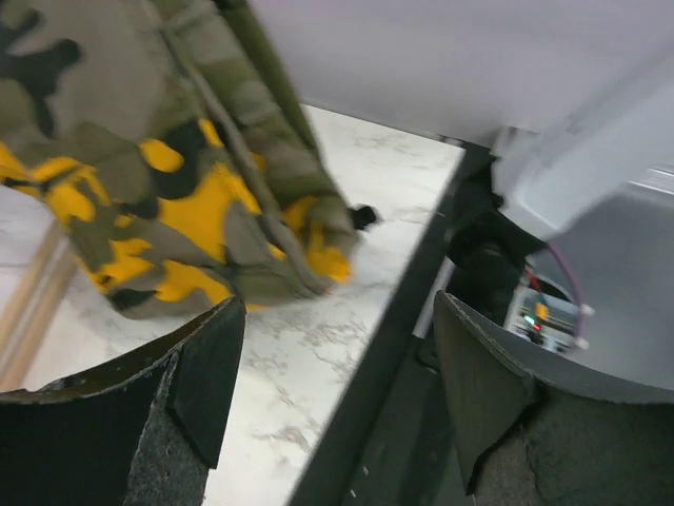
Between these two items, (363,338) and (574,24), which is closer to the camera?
(363,338)

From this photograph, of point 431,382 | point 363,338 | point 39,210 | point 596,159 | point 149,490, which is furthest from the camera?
point 39,210

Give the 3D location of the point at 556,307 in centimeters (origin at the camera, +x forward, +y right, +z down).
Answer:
(42.0, 21.9, 5.4)

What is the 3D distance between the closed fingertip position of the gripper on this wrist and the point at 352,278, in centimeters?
30.7

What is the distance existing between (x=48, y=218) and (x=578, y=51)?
0.698 m

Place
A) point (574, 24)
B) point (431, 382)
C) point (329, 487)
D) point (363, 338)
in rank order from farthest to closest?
point (574, 24) → point (363, 338) → point (431, 382) → point (329, 487)

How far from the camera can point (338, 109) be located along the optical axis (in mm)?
708

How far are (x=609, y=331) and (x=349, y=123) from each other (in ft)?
1.433

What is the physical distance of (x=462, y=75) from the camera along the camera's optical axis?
58.3cm

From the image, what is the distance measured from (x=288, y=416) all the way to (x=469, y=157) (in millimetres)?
424

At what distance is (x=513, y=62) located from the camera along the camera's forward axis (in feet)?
1.783

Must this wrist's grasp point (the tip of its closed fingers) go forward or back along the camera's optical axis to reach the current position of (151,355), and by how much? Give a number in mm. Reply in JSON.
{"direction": "back", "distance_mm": 57}

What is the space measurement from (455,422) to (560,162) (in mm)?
214

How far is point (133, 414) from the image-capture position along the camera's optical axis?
0.072 meters

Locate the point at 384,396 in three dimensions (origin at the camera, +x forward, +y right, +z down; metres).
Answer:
(0.378, 0.039, 0.130)

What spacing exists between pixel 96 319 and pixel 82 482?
0.430 metres

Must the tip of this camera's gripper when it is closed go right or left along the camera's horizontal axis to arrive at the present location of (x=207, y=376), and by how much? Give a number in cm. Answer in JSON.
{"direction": "left", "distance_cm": 3.4}

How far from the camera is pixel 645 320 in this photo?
1.354 feet

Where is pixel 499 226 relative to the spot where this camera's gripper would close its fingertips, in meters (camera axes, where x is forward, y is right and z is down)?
(0.166, 0.122, -0.041)

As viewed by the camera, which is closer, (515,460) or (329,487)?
(515,460)

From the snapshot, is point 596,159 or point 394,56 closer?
point 596,159

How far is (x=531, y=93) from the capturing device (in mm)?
563

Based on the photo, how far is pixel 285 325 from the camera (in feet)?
1.387

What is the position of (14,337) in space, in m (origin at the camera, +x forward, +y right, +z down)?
(0.401, -0.322, 0.081)

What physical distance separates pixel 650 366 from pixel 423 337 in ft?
0.696

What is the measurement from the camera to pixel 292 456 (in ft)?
1.137

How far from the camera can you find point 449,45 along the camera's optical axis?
1.838 feet
